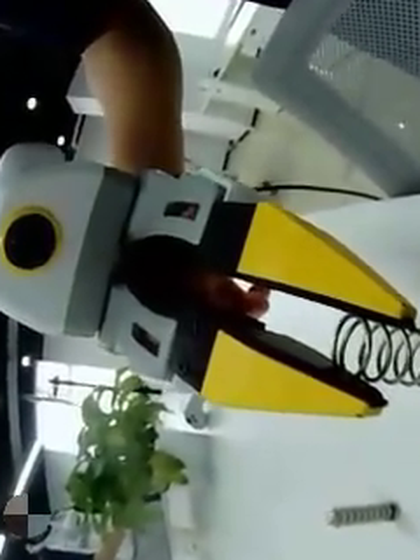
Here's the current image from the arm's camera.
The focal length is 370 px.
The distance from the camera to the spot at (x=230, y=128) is 486.0cm.
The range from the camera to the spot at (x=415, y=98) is 24.5cm.
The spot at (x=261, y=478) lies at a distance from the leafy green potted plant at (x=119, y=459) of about 38.0cm.
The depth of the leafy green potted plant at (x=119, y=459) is 71.2cm.
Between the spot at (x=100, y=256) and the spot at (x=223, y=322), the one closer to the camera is the spot at (x=223, y=322).
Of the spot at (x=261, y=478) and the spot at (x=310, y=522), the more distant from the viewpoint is the spot at (x=261, y=478).
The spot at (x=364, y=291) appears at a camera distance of 7.5cm.
